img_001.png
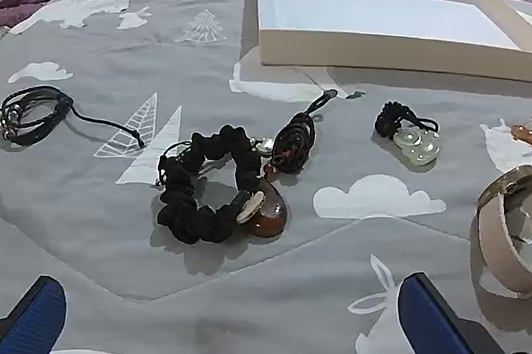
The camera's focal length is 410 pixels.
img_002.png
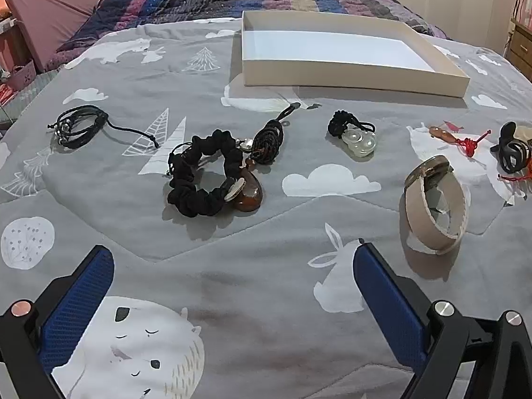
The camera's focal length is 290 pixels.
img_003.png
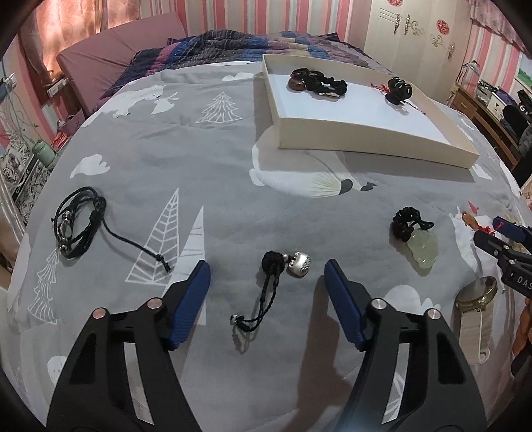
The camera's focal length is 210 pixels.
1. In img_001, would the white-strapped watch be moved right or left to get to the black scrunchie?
Left.
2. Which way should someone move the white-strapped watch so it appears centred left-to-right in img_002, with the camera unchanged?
Left.
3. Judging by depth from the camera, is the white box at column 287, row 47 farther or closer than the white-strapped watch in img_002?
Farther.
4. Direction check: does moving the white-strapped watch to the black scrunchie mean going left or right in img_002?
Left.
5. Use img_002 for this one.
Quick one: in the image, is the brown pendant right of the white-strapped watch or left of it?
Left.
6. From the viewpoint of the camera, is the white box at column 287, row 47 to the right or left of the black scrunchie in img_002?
Right.
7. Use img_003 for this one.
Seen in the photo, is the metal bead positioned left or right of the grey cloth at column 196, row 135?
Right.
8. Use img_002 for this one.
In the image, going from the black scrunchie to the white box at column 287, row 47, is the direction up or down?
Up.
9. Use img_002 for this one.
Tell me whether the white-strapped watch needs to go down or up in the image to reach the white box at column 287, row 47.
Up.
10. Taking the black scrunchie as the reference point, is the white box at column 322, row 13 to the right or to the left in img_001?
Right.
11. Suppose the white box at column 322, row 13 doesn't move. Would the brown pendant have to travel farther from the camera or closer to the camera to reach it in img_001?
Farther.
